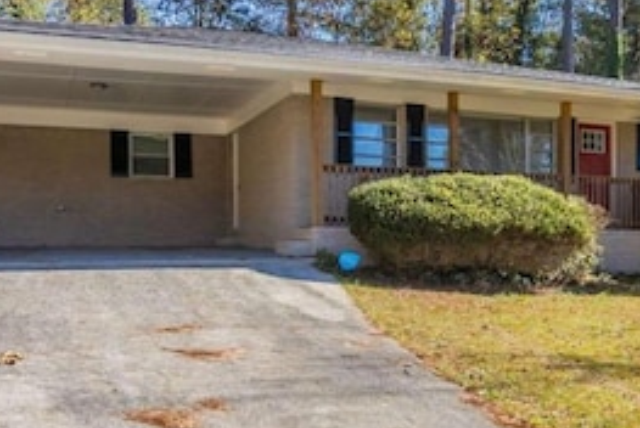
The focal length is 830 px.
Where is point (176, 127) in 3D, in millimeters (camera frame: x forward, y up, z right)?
(16187, 1578, -2598)

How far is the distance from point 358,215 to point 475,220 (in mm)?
1554

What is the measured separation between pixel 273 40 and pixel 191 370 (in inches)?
362

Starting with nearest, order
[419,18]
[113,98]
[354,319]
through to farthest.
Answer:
[354,319]
[113,98]
[419,18]

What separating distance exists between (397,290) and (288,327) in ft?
8.05

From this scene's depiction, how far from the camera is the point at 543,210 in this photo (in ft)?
34.8

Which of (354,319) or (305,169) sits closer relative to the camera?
(354,319)

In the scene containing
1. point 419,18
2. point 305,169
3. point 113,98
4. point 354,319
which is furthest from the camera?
point 419,18

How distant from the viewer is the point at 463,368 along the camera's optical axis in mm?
6166

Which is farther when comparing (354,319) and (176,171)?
(176,171)

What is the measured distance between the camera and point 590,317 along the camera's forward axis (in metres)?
8.57

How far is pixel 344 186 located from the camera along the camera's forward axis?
1219cm

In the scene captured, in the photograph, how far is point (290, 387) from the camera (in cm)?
548

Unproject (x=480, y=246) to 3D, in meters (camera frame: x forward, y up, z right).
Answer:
(10.43, -0.43, 2.07)

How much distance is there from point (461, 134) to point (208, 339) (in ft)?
27.7

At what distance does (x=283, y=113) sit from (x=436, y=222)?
12.1 feet

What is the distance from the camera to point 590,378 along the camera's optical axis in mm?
5894

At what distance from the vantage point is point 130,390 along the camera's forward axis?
5.32 meters

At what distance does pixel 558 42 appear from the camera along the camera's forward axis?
1169 inches

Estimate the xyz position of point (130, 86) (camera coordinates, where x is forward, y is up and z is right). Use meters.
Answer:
(13.38, 1.92, -2.82)

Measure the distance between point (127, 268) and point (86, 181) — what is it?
575cm

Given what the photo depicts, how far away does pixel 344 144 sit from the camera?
12.7 meters

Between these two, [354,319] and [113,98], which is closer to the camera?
[354,319]
